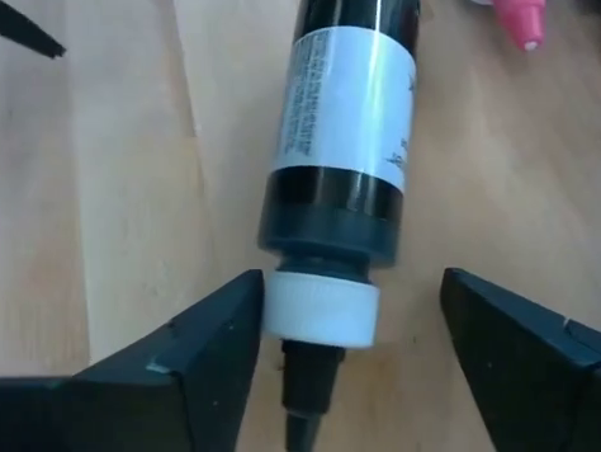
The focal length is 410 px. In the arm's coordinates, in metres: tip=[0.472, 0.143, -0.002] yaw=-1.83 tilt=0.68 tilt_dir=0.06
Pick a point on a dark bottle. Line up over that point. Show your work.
Dark bottle: at (341, 136)
Where the gripper would land: (364, 294)
Gap right in the image ≈ 0.002 m
Gap up in the image ≈ 0.029 m
Image right, in the arm's axes = (cos(yaw), sin(yaw)) = (cos(-1.83), sin(-1.83)) = (-0.256, -0.967)
Image up, in the arm's axes = (-sin(yaw), cos(yaw)) = (0.967, -0.256)
Move = gap right × image right + gap up × image up = 0.002 × (-0.256, -0.967) + 0.029 × (0.967, -0.256) = (0.028, -0.009) m
New position = tip + move = (0.472, 0.143) + (0.028, -0.009) = (0.500, 0.134) m
Distance to move = √(0.028² + (-0.009)²) = 0.029 m
Lined up before moving (within 0.02 m)? 0.029 ≥ 0.02, so no
